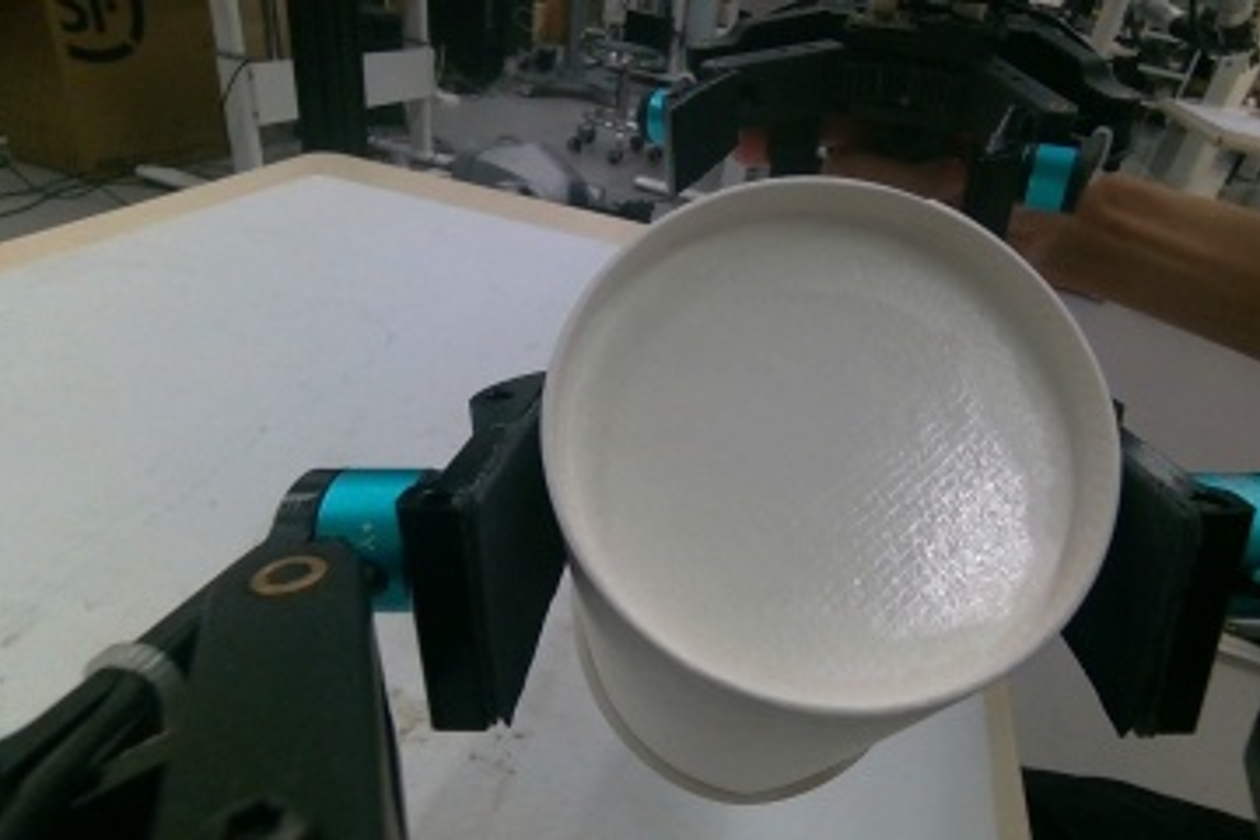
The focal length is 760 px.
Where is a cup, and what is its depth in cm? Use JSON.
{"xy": [834, 449], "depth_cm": 8.9}
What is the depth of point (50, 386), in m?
0.318
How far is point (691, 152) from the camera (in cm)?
21.6
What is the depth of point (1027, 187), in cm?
18.0
